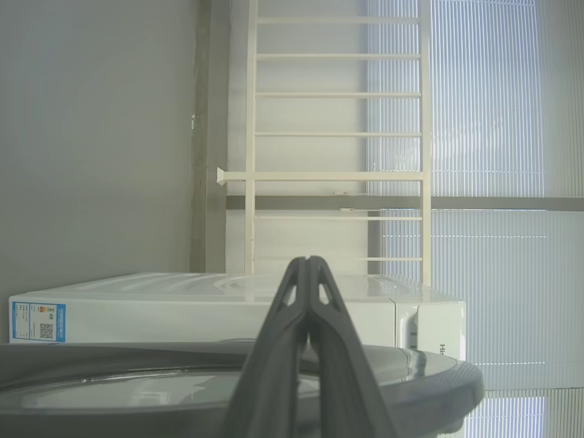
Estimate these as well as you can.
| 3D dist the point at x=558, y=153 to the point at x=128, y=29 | 61 inches |
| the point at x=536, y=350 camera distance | 42 inches |
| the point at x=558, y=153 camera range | 42 inches |
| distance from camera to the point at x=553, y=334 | 42 inches |
